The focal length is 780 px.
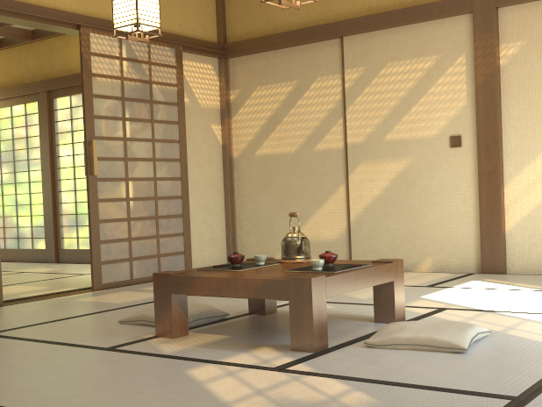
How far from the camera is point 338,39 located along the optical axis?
7.58 m

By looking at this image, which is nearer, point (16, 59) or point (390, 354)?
point (390, 354)

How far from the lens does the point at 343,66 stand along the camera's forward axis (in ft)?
24.7

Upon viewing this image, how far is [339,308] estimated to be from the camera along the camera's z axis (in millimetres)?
5018

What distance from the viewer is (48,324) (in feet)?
15.6

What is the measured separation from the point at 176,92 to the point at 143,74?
0.48 metres

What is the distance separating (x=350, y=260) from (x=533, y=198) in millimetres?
2657

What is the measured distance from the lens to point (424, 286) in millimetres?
6003

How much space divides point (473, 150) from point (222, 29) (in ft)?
9.75

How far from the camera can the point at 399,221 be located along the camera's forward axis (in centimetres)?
726

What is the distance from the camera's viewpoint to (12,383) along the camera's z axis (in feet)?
10.4

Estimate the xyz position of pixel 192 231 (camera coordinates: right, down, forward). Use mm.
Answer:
(-795, 279, 7826)

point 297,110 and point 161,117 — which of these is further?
point 297,110

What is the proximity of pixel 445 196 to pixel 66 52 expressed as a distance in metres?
5.25

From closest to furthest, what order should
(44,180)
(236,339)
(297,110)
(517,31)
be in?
(236,339), (517,31), (297,110), (44,180)

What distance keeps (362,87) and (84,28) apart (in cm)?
262

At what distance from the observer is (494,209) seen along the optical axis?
22.0 feet

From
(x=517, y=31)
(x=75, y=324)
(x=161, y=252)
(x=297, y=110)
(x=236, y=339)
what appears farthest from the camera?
(x=297, y=110)

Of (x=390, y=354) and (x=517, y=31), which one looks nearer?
(x=390, y=354)

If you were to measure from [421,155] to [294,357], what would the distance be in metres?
3.96

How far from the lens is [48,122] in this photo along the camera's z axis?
32.4 feet

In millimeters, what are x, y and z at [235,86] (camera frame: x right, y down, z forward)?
(-380, -1241, 8282)

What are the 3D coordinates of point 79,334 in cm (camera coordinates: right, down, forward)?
(-109, 75, 434)
